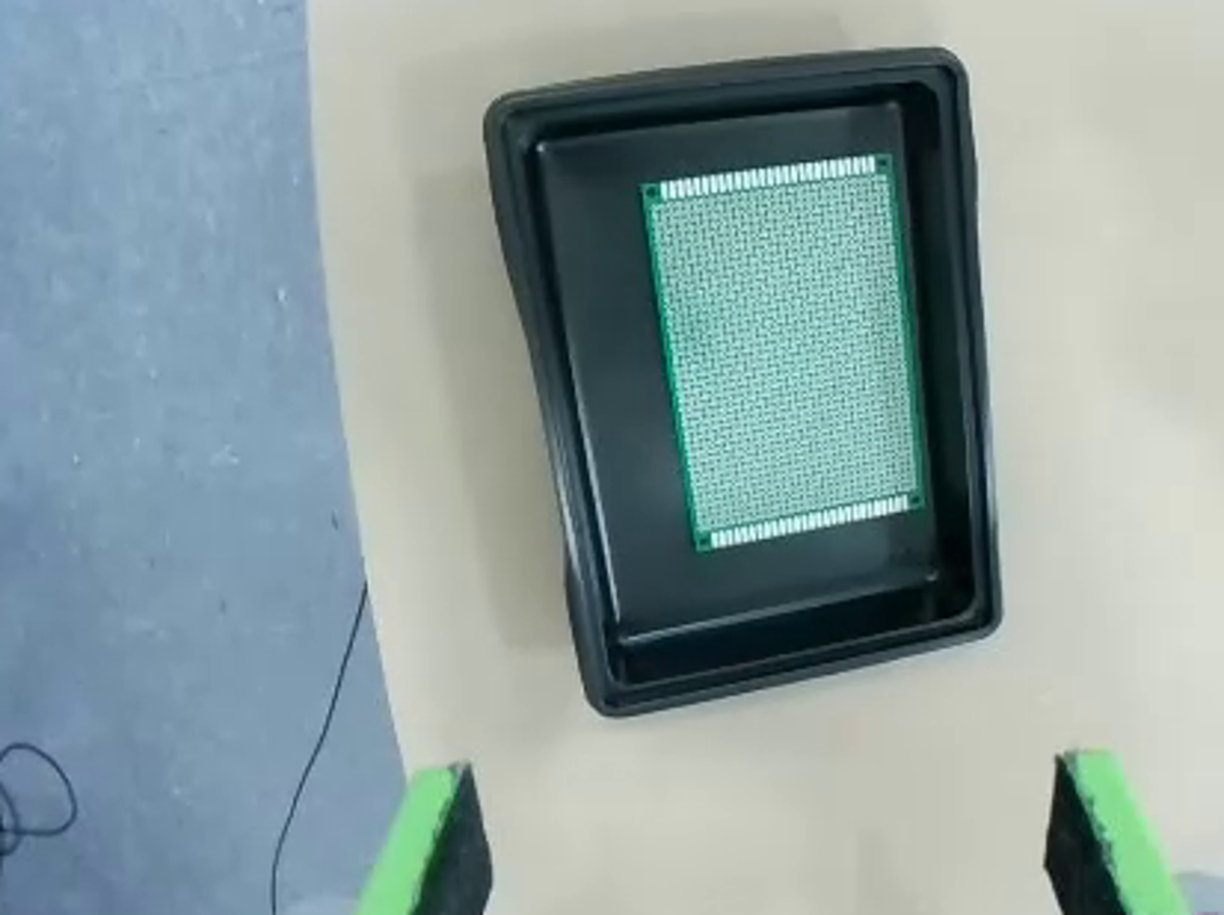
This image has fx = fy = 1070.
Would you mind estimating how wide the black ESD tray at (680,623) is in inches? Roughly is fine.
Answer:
5 in
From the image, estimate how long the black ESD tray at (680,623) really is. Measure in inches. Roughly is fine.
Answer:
7 in
